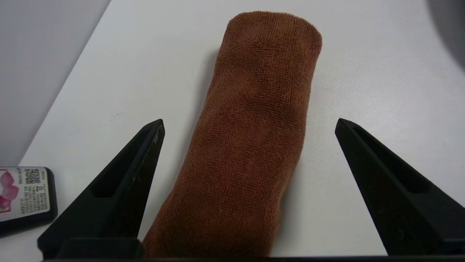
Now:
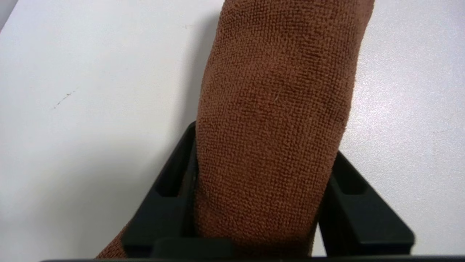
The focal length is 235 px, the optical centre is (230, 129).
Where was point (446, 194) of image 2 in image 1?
hidden
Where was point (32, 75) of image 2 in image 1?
[94, 100]
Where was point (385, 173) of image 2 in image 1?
hidden
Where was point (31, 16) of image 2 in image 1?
[95, 57]
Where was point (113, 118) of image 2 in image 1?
hidden
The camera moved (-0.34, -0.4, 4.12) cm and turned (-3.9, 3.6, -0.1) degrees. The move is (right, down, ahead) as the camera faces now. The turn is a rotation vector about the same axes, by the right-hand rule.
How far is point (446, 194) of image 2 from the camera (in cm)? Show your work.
In image 1: hidden, so can't triangulate
Estimated depth ≈ 12.5 cm
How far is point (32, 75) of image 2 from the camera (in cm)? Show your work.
In image 1: (94, 100)
Lens distortion: small
With the camera's turn undone = (94, 100) rotated by (3.9, -3.6, 0.1) degrees = (72, 82)
Disparity in x = 72 − 32 = 40 px
Pixels from centre = 72 − 230 = -158 px
Depth = (focal length × move right − pixels from centre × move ahead) ÷ disparity = (235 × (-0.34) − (-158) × 4.12) ÷ 40 = (-79.9 − (-650.96)) ÷ 40 = 571.06 ÷ 40 = 14.3 cm
